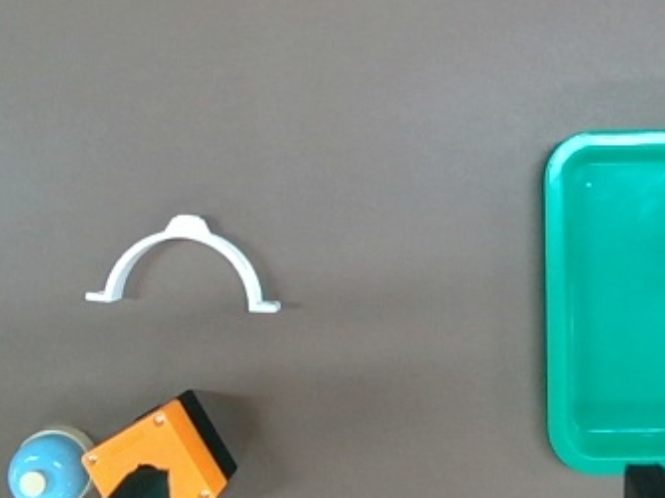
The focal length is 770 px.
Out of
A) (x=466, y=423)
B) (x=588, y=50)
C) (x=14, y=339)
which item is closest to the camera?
(x=588, y=50)

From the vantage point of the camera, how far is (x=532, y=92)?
23.24 inches

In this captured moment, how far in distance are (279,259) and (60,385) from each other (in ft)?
0.681

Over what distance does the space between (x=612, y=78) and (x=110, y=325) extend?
1.477ft

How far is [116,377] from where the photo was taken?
664 millimetres

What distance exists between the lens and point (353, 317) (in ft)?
2.061

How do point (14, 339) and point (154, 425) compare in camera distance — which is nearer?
point (154, 425)

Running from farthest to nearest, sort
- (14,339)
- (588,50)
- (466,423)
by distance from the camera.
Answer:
(14,339)
(466,423)
(588,50)

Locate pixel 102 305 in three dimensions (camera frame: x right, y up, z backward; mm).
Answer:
(-183, -45, -661)

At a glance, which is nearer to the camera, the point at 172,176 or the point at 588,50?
the point at 588,50

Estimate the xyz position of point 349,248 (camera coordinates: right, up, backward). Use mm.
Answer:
(15, 1, -624)

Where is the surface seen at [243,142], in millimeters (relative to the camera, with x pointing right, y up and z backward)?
(-69, 86, -632)

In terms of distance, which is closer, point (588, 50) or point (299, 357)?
point (588, 50)

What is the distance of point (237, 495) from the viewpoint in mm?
655

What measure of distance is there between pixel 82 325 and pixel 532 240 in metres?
0.371

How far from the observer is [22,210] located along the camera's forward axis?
0.666 metres

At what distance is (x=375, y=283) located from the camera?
62.3cm

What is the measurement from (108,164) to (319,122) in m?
0.175

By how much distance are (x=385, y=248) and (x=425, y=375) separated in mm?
107

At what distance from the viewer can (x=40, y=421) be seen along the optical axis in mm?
677

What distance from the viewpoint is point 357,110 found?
2.016 feet

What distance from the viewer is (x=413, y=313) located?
2.034 feet

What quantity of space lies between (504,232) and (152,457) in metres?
0.312
